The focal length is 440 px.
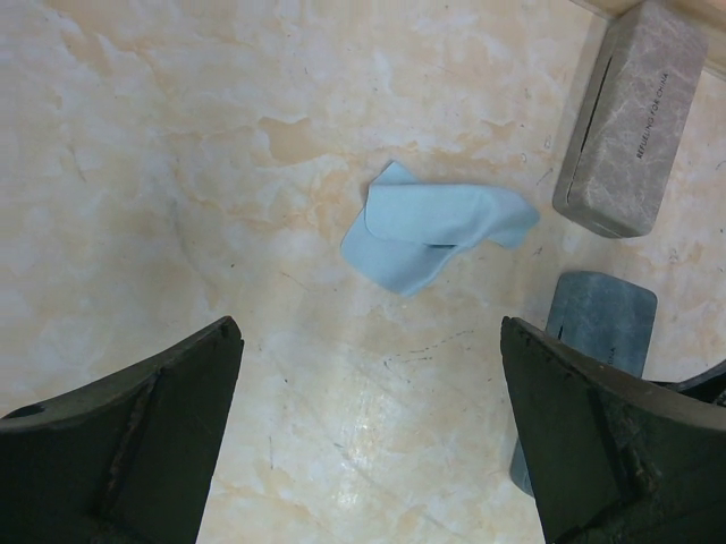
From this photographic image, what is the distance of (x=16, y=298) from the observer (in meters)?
0.22

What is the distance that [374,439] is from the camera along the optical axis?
0.28m

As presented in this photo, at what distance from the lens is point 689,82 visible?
12.56 inches

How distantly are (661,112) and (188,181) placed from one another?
322 millimetres

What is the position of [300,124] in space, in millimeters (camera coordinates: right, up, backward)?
(-41, 90, -267)

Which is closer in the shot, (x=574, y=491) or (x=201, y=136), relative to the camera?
(x=574, y=491)

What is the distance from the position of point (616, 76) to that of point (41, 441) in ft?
1.20

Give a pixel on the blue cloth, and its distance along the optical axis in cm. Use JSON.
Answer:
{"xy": [437, 232], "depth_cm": 28.3}

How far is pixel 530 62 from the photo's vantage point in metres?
0.32

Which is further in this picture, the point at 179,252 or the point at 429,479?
the point at 429,479

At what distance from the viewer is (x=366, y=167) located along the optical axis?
0.28 metres

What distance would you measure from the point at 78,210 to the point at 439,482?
0.28m

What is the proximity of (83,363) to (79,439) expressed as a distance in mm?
196

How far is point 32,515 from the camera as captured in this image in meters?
0.06

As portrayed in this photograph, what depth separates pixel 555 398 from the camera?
0.10 m

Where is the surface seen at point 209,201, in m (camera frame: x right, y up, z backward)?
(-0.090, 0.041, -0.251)

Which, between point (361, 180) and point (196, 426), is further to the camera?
point (361, 180)

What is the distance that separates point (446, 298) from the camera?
0.30 metres
